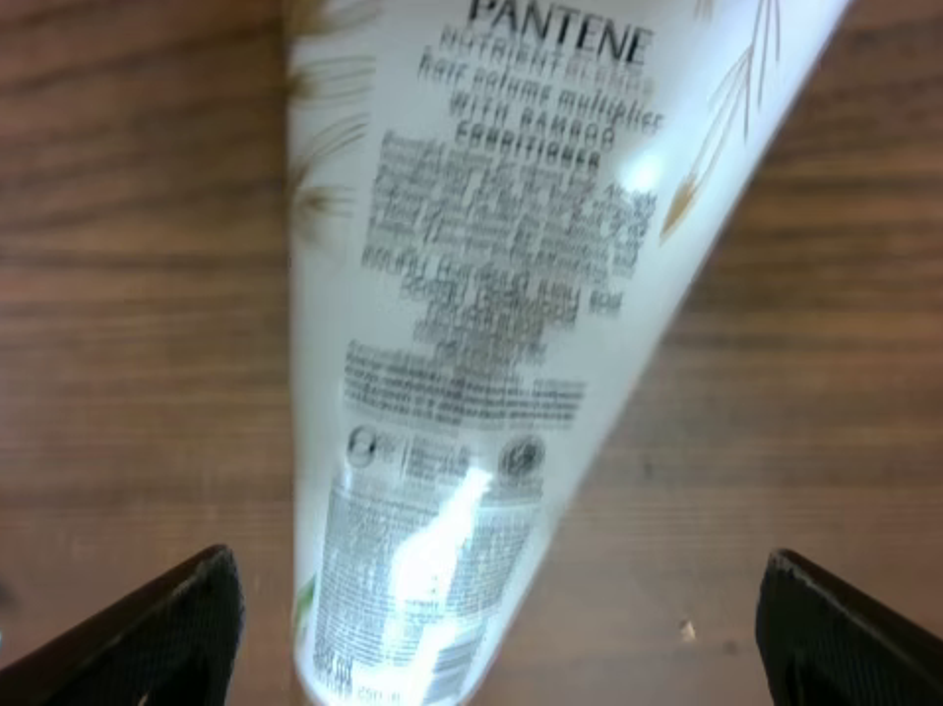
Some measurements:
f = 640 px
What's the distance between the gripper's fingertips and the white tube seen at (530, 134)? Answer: approximately 6.3 centimeters
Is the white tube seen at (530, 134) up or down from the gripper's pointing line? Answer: up
